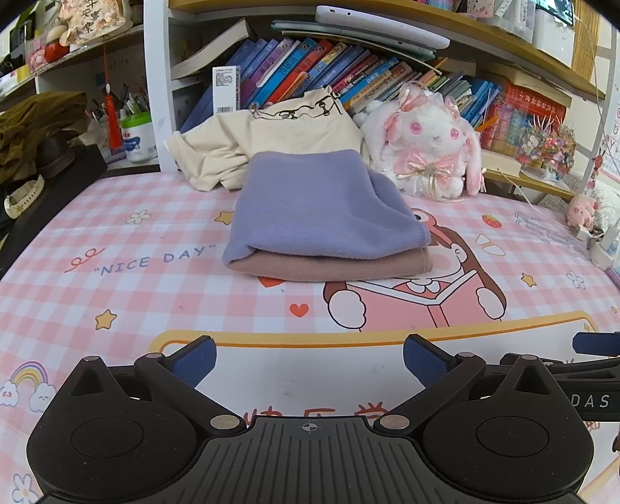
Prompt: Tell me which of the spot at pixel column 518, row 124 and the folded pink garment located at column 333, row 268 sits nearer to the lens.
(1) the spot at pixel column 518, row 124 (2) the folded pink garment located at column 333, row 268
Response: 2

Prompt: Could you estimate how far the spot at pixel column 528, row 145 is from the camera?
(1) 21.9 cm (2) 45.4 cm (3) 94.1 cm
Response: 2

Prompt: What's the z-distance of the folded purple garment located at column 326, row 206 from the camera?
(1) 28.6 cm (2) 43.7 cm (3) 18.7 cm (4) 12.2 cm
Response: 1

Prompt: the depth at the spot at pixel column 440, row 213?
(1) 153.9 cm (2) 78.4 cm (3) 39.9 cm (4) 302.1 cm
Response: 3

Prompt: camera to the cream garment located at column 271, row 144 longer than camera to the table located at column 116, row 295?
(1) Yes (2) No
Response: 1

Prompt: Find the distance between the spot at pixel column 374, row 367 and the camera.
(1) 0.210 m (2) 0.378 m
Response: 1

